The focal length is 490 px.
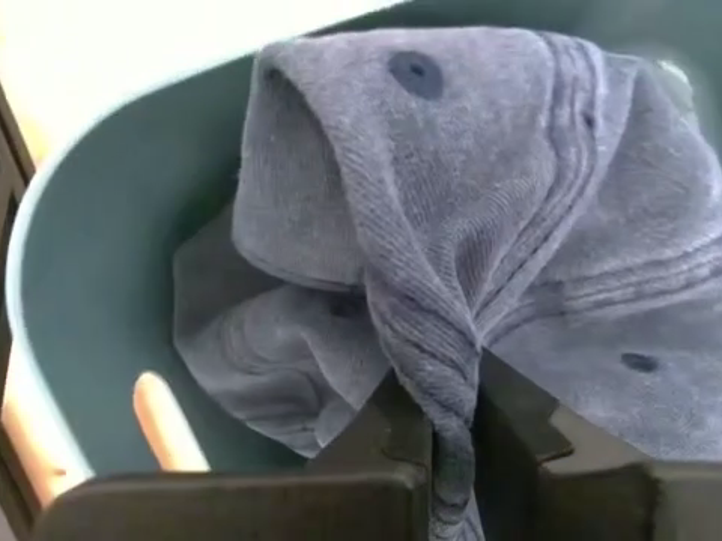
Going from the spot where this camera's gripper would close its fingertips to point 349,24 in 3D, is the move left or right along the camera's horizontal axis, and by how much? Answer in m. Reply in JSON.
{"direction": "left", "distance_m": 0.020}

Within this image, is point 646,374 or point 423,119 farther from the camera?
point 646,374

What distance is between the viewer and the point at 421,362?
0.08 meters

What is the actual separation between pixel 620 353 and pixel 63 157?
13.8 cm

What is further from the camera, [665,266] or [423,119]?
[665,266]

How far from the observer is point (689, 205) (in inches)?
4.79

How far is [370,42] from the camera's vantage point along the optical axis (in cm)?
9.7

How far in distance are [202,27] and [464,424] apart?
20.6 cm

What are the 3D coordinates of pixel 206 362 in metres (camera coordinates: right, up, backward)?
(-0.043, -0.026, -0.140)

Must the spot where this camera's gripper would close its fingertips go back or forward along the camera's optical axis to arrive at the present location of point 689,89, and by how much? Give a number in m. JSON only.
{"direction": "forward", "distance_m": 0.097}

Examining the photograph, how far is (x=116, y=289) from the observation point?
0.426 ft

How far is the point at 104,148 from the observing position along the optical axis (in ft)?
0.34

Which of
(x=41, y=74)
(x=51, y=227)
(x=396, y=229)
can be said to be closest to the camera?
(x=396, y=229)

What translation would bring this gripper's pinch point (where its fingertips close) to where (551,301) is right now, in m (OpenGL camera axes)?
(0.032, 0.012, -0.015)

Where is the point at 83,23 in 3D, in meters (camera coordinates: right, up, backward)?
(-0.116, 0.104, -0.213)

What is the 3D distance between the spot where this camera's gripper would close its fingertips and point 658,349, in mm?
66

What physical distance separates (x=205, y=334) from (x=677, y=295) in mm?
130

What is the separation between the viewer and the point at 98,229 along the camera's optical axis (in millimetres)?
119

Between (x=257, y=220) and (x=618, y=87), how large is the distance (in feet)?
0.31

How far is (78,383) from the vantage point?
0.385 feet

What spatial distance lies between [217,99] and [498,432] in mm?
89

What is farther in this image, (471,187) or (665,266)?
(665,266)

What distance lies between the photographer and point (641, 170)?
122mm

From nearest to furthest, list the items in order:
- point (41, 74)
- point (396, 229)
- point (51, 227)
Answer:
1. point (396, 229)
2. point (51, 227)
3. point (41, 74)

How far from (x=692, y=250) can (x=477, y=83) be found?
7.5 cm

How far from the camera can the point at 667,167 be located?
0.12 meters

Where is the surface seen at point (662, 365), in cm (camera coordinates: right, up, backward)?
(8.1, -2.6, -12.5)
